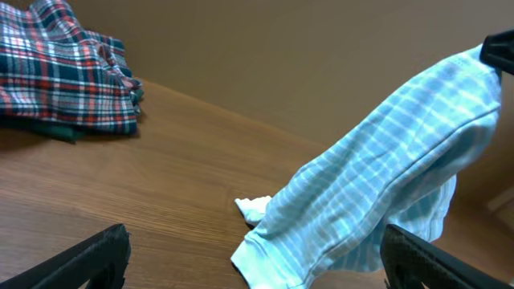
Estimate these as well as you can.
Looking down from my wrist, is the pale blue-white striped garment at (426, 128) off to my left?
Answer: No
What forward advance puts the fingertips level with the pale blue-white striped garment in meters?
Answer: It's 0.097 m.
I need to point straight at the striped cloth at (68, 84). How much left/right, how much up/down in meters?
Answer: About 0.227 m to the left and 0.001 m up.
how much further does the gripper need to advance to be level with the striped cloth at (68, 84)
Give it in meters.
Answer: 0.240 m or so.
